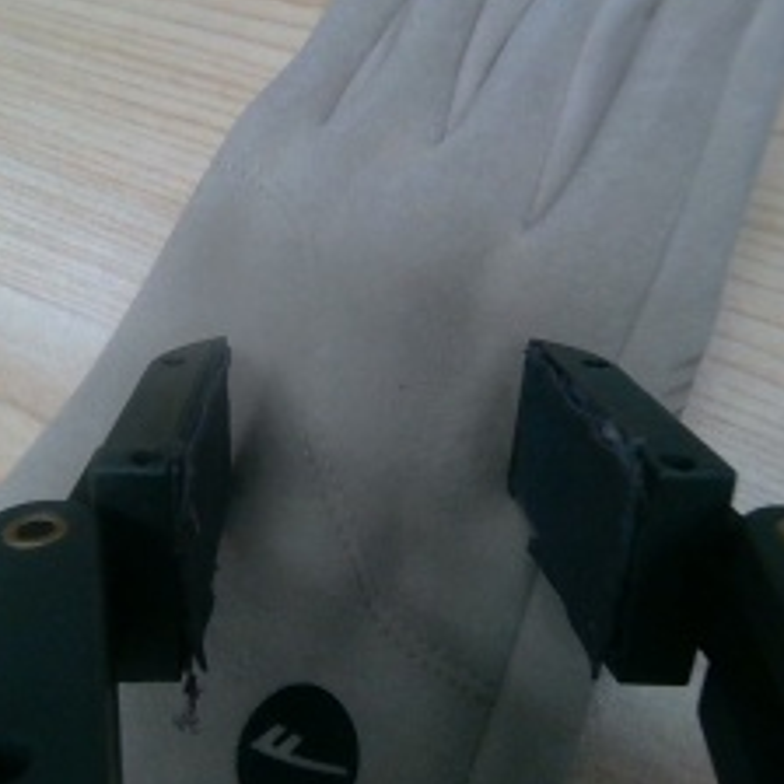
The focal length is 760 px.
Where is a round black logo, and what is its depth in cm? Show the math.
Pixel: (299, 740)
Opposite edges: (243, 738), (355, 738)
Size in the image = 355 - 243 = 112 px
Real size ≈ 1.3 cm
Depth = focal length × real size / size in the image = 760 × 1.3 / 112 = 8.8 cm
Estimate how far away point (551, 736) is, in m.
0.088
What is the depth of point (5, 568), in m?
0.062
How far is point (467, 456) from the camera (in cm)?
9.7
